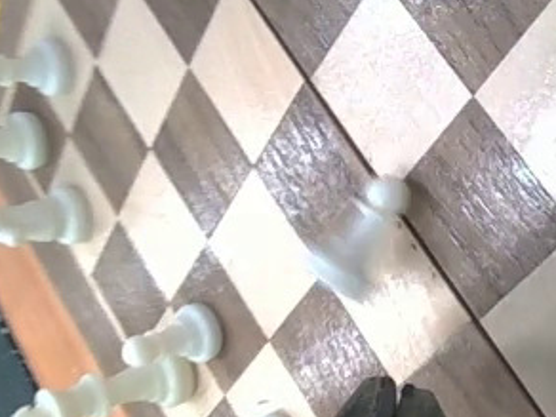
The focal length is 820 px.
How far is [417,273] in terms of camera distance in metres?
0.162

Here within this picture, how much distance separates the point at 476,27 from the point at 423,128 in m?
0.022

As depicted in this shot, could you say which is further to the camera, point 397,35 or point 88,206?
point 88,206

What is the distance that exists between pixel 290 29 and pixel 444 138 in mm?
45

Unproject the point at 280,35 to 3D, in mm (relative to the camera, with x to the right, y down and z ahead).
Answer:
(2, -36, 180)

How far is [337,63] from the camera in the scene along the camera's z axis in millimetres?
169

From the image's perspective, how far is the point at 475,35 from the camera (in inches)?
5.59

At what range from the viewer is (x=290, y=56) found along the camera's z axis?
0.587 feet

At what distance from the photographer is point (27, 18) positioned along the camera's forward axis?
0.866 feet

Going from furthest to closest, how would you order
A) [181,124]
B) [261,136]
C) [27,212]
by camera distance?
1. [27,212]
2. [181,124]
3. [261,136]

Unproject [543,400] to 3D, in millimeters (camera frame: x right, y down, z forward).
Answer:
(49, 35, 143)

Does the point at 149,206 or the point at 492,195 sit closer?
the point at 492,195

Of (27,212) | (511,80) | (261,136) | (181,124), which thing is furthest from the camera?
(27,212)

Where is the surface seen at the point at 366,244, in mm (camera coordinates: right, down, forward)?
(19, 8, 171)

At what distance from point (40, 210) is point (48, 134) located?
0.026 meters

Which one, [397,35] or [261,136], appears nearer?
[397,35]

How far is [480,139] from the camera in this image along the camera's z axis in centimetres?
14.5

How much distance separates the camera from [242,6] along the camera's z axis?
188 mm

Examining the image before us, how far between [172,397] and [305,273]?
6.7 cm

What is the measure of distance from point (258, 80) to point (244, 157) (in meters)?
0.019

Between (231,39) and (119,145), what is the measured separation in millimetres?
60

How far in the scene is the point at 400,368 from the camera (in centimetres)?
17.0

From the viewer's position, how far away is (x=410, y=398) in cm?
12.8
